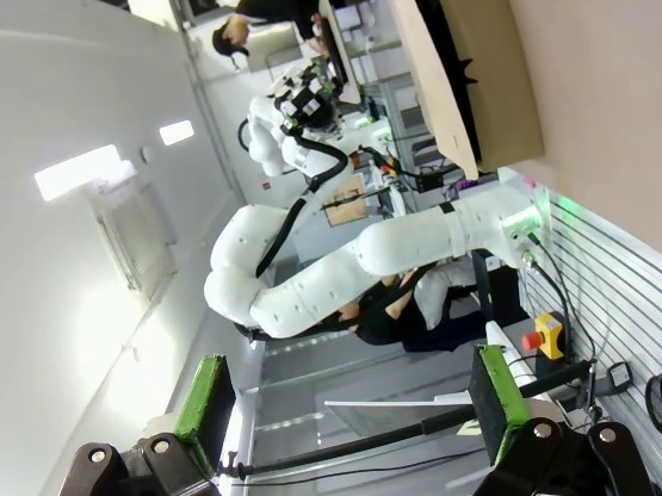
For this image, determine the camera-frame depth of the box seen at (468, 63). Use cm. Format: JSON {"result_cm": 43.8}
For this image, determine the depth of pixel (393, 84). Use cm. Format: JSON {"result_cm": 241.5}
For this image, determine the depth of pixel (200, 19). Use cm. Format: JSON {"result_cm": 511.7}
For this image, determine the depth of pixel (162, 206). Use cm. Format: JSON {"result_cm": 348.6}
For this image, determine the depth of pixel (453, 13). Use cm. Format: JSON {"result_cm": 41.6}
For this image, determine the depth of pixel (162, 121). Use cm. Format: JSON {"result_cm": 401.4}
